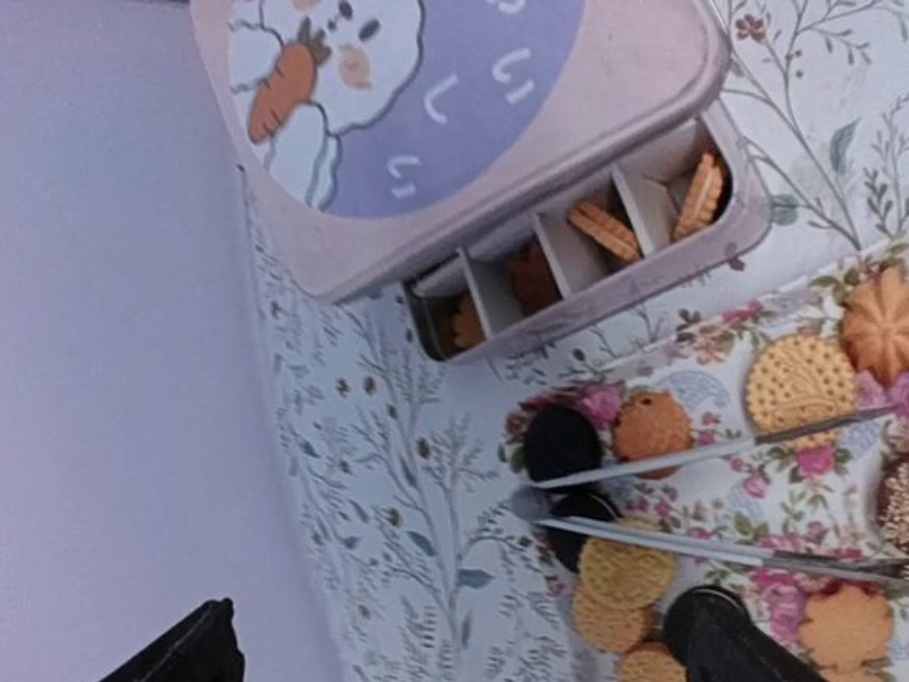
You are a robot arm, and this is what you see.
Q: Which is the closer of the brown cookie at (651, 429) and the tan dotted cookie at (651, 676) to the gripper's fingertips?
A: The brown cookie.
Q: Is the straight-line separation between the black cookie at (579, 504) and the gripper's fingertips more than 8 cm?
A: Yes.
